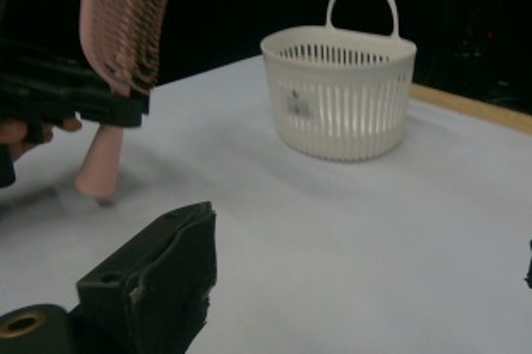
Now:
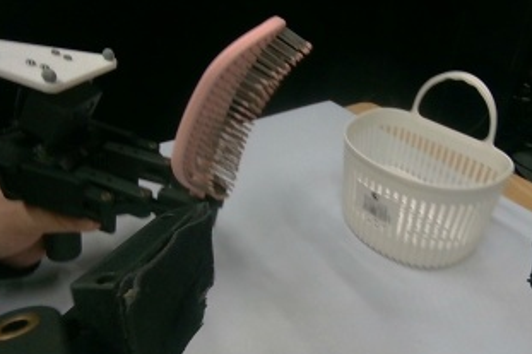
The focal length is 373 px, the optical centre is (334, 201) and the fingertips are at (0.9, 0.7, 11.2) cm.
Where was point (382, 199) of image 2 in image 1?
[301, 94]
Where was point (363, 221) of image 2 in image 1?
[291, 126]
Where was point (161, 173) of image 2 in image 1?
[84, 82]
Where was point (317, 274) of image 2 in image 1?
[255, 178]
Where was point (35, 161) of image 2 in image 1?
out of view
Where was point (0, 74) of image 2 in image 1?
out of view
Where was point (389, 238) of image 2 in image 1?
[316, 136]
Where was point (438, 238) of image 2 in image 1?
[360, 125]
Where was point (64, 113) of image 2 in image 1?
out of view
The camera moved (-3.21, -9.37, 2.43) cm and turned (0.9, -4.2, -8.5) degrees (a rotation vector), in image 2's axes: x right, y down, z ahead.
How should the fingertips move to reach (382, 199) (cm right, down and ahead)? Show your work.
In image 1: (301, 94)
Lens distortion: small
With the camera's turn undone = (301, 94) rotated by (-0.9, 4.2, 8.5) degrees = (344, 99)
Shift in y = 99 - 199 = -100 px
Pixels from centre = 99 - 201 = -102 px
Depth = (focal length * move down - pixels from centre * move ahead) / shift = (373 * (-9.37) - (-102) * 2.43) / (-100) = (-3495.01 - (-247.86)) / (-100) = -3247.15 / (-100) = 32.5 cm
Right of the camera = (x - centre x) * depth / focal length = (382 - 334) * 32.5 / 373 = 4.2 cm
Down from the camera = (y - centre y) * depth / focal length = (199 - 201) * 32.5 / 373 = -0.2 cm
Offset = (right, down, depth) - fingertips = (4.2, -0.2, 32.5) - (0.9, 0.7, 11.2) = (3.3, -0.9, 21.3) cm
Would closing now pinch that exact spot? no
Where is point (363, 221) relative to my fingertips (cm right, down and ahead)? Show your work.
In image 1: (291, 126)
Lens distortion: small
With the camera's turn undone = (291, 126) rotated by (-0.9, 4.2, 8.5) degrees = (330, 129)
Shift in y = 129 - 221 = -92 px
Pixels from centre = 129 - 201 = -72 px
Depth = (focal length * move down - pixels from centre * move ahead) / shift = (373 * (-9.37) - (-72) * 2.43) / (-92) = (-3495.01 - (-174.96)) / (-92) = -3320.05 / (-92) = 36.1 cm
Right of the camera = (x - centre x) * depth / focal length = (363 - 334) * 36.1 / 373 = 2.8 cm
Down from the camera = (y - centre y) * depth / focal length = (221 - 201) * 36.1 / 373 = 1.9 cm
Offset = (right, down, depth) - fingertips = (2.8, 1.9, 36.1) - (0.9, 0.7, 11.2) = (1.9, 1.2, 24.9) cm
Would closing now pinch that exact spot? no
